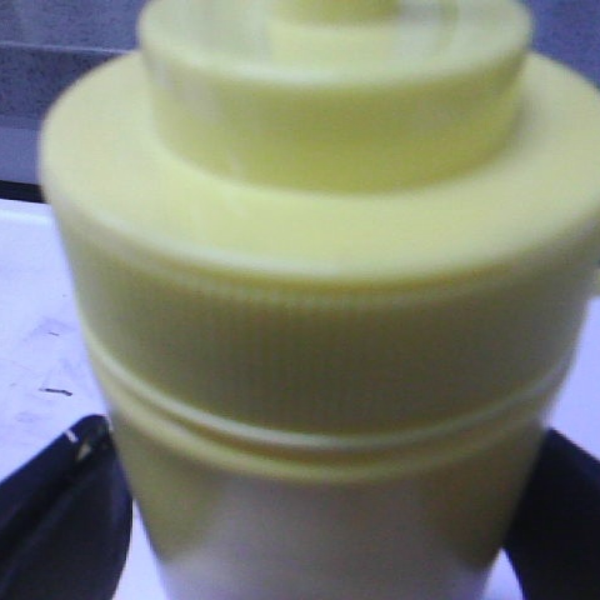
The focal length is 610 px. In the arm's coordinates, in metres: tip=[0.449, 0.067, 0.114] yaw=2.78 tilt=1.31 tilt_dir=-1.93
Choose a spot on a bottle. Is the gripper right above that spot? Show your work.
Bottle: at (331, 250)
Spot straight below the gripper: (304, 454)
Gap right in the image ≈ 0.003 m
Gap up in the image ≈ -0.024 m (measured parallel to the ground, though from here the point appears above the landing spot)
Image right, in the arm's axes = (cos(yaw), sin(yaw)) = (cos(2.78), sin(2.78)) = (-0.935, 0.354)
Image up, in the arm's axes = (-sin(yaw), cos(yaw)) = (-0.354, -0.935)
Move = gap right * image right + gap up * image up = 0.003 * (-0.935, 0.354) + (-0.024) * (-0.354, -0.935) = (0.006, 0.024) m
Target = tip + move = (0.449, 0.067) + (0.006, 0.024) = (0.455, 0.091) m
Length of the move = sqrt(0.006^2 + 0.024^2) = 0.025 m
Lined up (within 0.02 m)? 0.025 >= 0.02, so no
